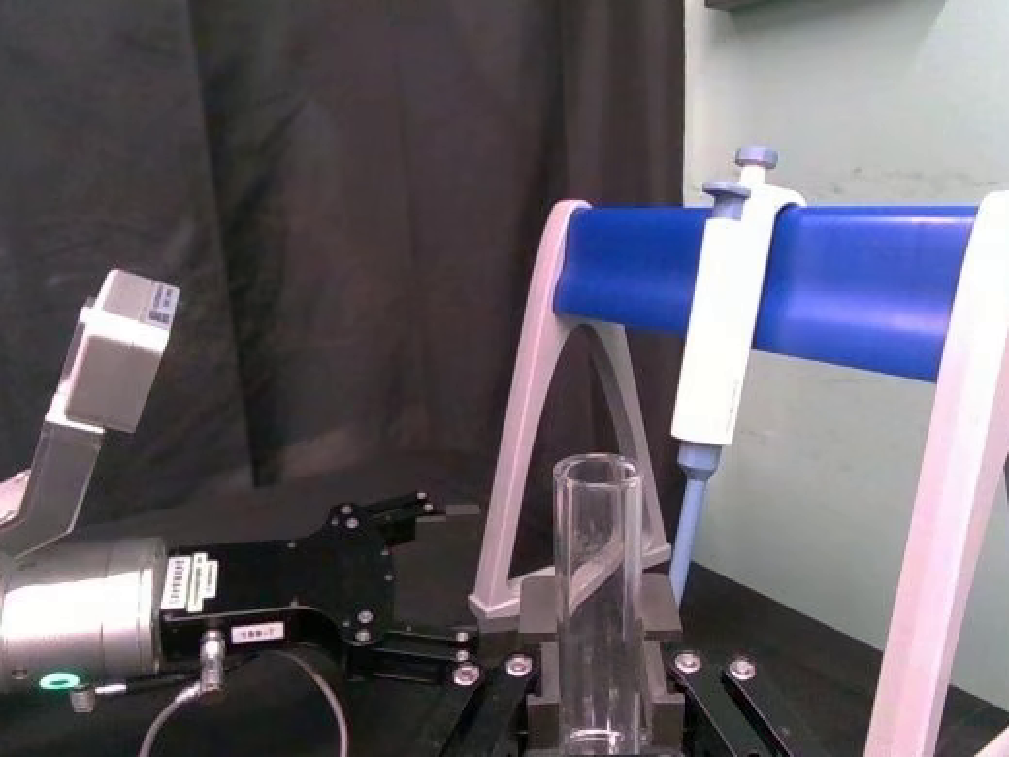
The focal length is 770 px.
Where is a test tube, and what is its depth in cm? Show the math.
Location: (610, 509)
Endpoints: (557, 605), (639, 604)
Span in the image = sqrt((639 - 557)^2 + (605 - 604)^2) = 82 px
Real span ≈ 1.5 cm
Distance = focal length * real span / span in the image = 770 * 1.5 / 82 = 14.1 cm
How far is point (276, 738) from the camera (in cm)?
40.5
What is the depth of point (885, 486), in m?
0.785
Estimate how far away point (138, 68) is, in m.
0.627
